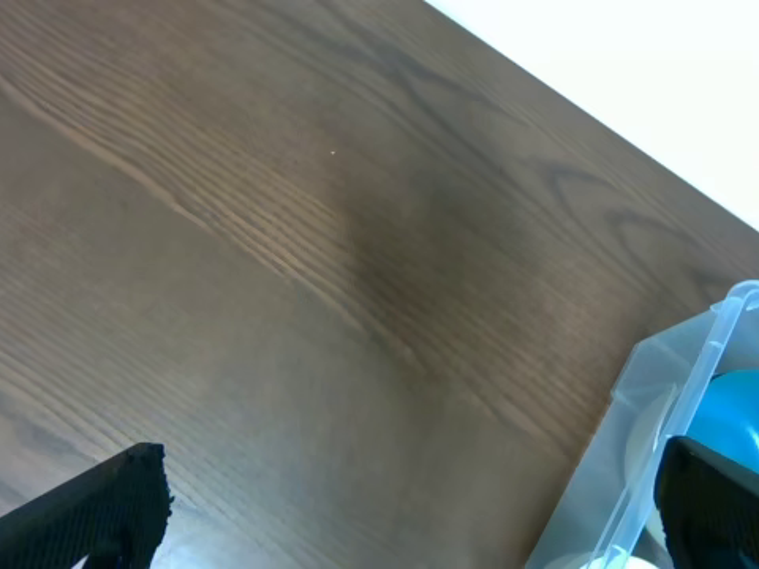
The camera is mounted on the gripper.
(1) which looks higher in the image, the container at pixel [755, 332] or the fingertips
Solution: the container at pixel [755, 332]
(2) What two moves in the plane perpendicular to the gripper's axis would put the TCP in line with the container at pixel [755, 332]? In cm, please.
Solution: 28.3 right, then 14.1 down
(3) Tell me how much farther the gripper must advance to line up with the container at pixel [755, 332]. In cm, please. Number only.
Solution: 27.9
